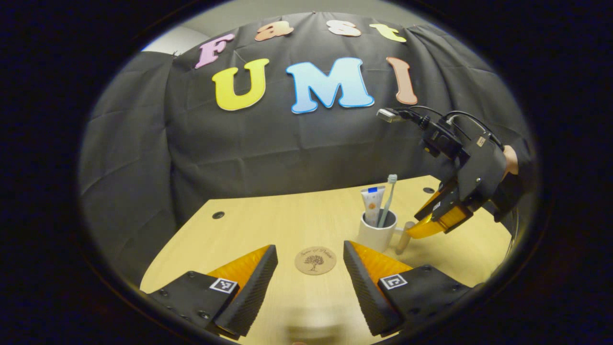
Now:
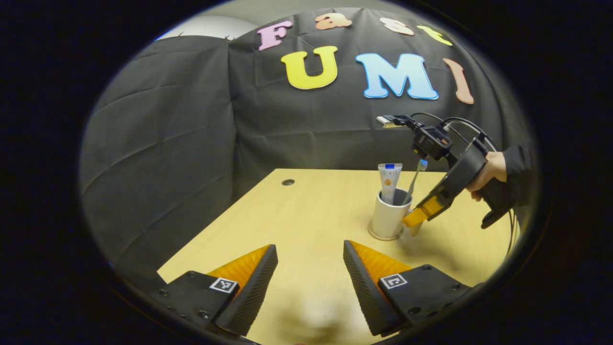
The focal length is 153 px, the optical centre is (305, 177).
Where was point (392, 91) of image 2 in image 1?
[322, 103]
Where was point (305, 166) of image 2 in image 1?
[236, 195]
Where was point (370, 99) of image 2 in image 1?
[298, 115]
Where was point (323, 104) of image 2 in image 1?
[249, 125]
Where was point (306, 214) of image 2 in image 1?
[234, 251]
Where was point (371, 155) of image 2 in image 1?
[302, 178]
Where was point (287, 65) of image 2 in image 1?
[217, 85]
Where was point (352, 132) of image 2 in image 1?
[280, 153]
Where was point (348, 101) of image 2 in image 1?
[275, 119]
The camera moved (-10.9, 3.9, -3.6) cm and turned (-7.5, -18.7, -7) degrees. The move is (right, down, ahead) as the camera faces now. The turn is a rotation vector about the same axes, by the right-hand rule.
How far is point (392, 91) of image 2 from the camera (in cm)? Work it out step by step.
Same point in image 1: (322, 103)
Lens distortion: too large to triangulate
Depth ≈ 57.4 cm
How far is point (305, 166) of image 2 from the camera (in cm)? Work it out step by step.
Same point in image 1: (236, 195)
Lens distortion: too large to triangulate
Depth ≈ 89.4 cm
